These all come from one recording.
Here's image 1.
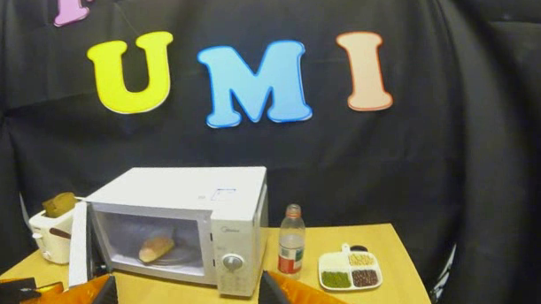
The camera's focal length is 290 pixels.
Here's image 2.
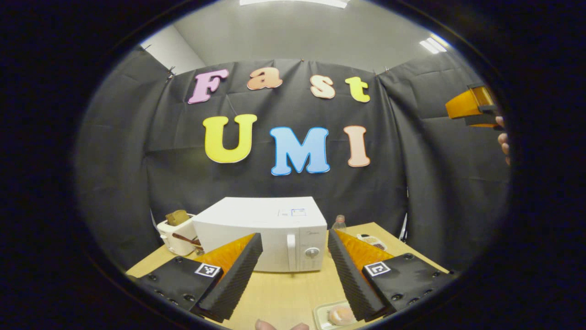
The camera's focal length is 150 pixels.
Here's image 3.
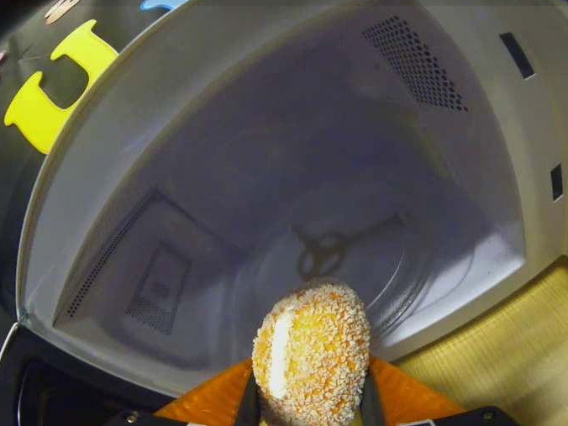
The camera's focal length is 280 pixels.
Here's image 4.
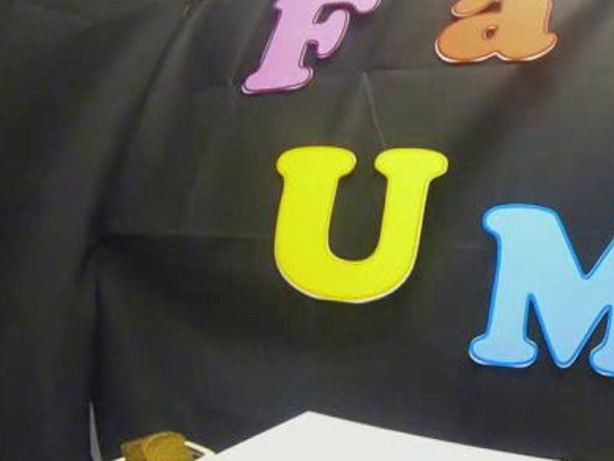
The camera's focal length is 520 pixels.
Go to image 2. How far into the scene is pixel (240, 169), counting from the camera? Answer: Roughly 0.819 metres
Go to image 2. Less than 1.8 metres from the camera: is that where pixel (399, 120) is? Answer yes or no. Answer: Yes
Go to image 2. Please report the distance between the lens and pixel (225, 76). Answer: Roughly 0.824 metres
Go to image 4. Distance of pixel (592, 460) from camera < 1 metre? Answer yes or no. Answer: Yes
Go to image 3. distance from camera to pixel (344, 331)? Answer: Roughly 0.107 metres
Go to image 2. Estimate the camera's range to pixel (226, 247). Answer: Roughly 0.102 metres
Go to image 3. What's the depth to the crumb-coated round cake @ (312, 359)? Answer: Roughly 0.098 metres
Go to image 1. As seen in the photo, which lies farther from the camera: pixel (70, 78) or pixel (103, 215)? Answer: Pixel (70, 78)
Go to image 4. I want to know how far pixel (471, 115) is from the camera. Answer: Roughly 0.875 metres
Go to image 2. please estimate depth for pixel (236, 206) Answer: Roughly 0.533 metres
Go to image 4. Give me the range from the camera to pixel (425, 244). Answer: Roughly 0.862 metres
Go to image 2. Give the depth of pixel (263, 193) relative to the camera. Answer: Roughly 0.843 metres
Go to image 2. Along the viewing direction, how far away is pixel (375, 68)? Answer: Roughly 1.008 metres
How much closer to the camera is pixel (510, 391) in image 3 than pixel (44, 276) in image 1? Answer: 0.456 metres
